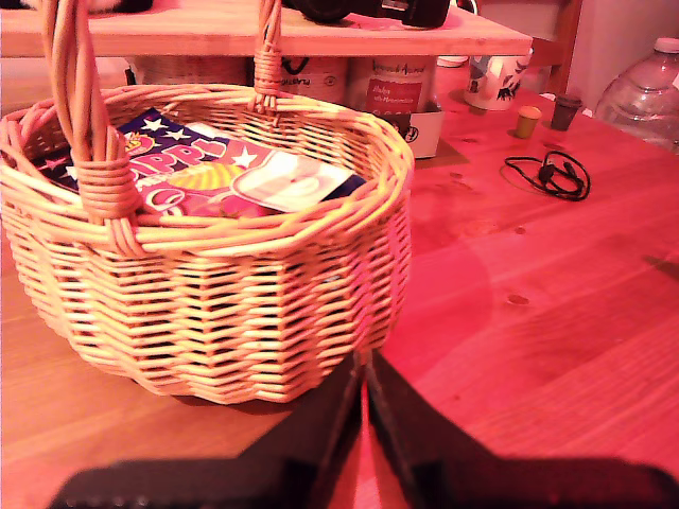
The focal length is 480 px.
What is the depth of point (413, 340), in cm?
31.7
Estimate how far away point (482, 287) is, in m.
0.369
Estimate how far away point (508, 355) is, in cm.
31.5
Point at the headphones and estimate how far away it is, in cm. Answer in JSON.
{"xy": [422, 15], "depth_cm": 43.7}
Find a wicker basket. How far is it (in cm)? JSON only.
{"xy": [218, 310], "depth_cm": 19.5}
